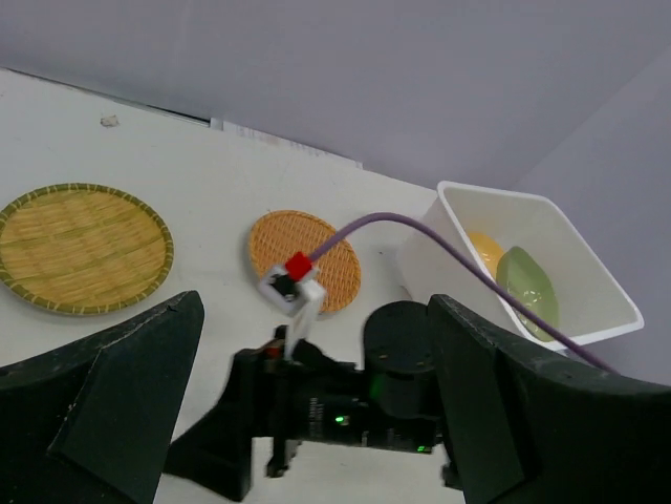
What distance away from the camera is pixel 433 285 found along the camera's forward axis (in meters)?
0.612

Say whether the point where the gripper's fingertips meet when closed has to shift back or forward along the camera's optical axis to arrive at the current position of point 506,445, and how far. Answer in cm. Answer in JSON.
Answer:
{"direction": "back", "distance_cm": 6.7}

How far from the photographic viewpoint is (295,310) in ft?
1.023

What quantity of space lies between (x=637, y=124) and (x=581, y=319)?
1.343ft

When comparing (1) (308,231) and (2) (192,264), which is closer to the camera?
(2) (192,264)

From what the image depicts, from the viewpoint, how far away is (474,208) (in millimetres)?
687

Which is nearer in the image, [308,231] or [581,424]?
[581,424]

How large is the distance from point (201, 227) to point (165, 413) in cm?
47.3

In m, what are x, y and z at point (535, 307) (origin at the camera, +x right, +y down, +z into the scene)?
(0.341, 0.084, 0.671)

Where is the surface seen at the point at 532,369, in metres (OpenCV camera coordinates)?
(0.039, 0.022, 0.079)

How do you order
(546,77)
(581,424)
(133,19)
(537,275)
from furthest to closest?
(546,77)
(537,275)
(133,19)
(581,424)

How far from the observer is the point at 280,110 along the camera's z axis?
752mm

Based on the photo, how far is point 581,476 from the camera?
0.204 ft

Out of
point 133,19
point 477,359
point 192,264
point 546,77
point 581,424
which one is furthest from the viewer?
point 546,77

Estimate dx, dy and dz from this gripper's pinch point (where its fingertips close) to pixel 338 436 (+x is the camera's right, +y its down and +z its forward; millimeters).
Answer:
(13, 113, 147)

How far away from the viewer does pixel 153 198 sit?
1.822 ft

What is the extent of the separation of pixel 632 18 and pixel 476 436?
0.919 metres

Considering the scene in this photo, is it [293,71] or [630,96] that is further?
[630,96]

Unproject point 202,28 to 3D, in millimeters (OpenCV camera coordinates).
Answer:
(-188, -341, 613)

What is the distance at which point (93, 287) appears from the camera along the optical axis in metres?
0.435

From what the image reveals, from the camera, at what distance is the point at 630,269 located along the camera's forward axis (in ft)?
2.545

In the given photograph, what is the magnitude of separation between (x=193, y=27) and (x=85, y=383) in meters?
0.661

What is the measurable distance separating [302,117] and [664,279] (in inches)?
28.27

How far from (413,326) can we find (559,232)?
0.639 metres

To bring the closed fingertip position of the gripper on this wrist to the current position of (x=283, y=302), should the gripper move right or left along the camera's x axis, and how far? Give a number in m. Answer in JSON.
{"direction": "left", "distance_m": 0.028}

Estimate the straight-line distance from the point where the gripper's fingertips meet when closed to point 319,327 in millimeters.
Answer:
415

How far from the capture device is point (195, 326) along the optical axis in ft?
0.478
